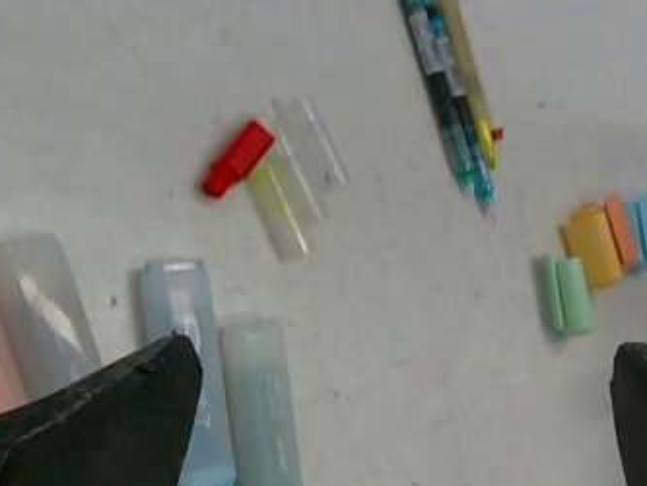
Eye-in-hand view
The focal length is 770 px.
How far forward, along the gripper's axis, is the red pen cap near [255, 138] from the tips of the jaws?
[A] 1258mm
[B] 141mm
[C] 607mm
[D] 293mm
B
Looking at the image, how far left or right of the fingertips is the red pen cap near [255, 138]?
[A] 62mm right
[B] 62mm left
B
